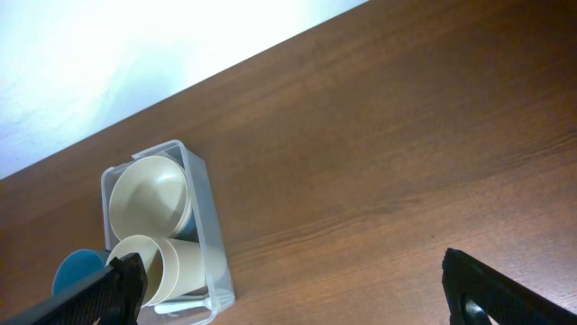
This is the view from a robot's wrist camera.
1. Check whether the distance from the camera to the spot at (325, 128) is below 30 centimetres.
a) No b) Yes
a
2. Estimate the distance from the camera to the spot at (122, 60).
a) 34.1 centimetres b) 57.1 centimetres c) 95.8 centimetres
b
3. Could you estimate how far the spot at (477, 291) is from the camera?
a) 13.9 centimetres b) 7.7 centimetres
b
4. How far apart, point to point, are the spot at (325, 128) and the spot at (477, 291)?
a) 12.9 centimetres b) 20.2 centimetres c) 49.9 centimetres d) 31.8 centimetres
c
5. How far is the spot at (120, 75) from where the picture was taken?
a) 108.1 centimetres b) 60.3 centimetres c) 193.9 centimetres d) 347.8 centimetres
b
